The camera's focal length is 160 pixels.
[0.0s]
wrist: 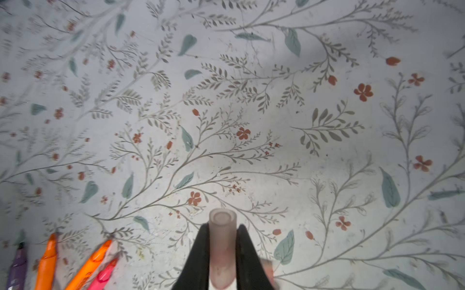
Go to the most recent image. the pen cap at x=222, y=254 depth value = 0.08 m.
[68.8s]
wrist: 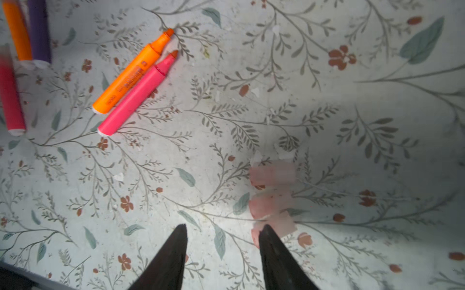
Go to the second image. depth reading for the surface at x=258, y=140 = 0.15 m.
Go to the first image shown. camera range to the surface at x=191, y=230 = 0.19 m.
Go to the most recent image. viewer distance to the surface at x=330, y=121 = 0.13 m.
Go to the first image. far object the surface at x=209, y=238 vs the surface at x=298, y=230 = The surface at x=298, y=230.
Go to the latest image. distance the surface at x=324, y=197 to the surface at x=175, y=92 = 0.17 m.
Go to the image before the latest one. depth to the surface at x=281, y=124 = 0.18 m.
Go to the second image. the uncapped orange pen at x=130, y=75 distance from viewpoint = 0.17 m.
